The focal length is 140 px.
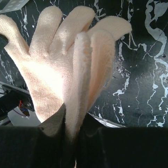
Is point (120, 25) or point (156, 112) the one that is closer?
point (120, 25)

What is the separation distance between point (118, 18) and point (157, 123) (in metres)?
0.178

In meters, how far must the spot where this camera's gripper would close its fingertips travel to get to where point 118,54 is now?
0.108

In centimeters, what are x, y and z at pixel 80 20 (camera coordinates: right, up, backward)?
(-0.4, 6.6, -14.3)

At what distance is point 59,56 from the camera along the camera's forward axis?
142mm

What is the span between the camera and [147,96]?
0.214 m

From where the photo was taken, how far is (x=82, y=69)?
0.250 ft

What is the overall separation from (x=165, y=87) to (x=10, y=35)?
209 millimetres

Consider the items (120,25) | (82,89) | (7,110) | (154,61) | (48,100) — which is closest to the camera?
(82,89)

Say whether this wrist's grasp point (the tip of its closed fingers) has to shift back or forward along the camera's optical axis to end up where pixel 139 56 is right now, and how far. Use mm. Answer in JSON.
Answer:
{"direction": "forward", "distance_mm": 45}

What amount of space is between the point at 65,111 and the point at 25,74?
0.088 m

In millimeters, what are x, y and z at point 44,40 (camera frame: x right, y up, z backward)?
(-42, 48, -147)

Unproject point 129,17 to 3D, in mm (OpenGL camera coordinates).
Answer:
(57, 84, -176)

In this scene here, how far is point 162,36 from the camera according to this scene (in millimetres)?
166

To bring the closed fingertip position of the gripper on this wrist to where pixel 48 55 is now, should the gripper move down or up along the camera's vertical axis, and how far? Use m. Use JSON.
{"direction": "up", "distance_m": 0.052}

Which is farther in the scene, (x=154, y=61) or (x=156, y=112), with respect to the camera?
(x=156, y=112)

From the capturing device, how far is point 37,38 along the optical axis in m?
0.149

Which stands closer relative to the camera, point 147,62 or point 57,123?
point 57,123

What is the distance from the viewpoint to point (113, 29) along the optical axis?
0.129m

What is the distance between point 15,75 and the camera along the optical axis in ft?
1.467

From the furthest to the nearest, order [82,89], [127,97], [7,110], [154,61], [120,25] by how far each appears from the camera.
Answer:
[7,110]
[127,97]
[154,61]
[120,25]
[82,89]

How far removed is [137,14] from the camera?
17.0 centimetres

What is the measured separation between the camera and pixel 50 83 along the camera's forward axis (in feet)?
0.505

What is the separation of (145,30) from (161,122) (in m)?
0.143

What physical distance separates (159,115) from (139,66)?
86 millimetres

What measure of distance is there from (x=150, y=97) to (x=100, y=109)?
0.109 m

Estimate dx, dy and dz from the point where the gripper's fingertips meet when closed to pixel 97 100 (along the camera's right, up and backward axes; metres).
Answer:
(0.039, -0.011, -0.133)
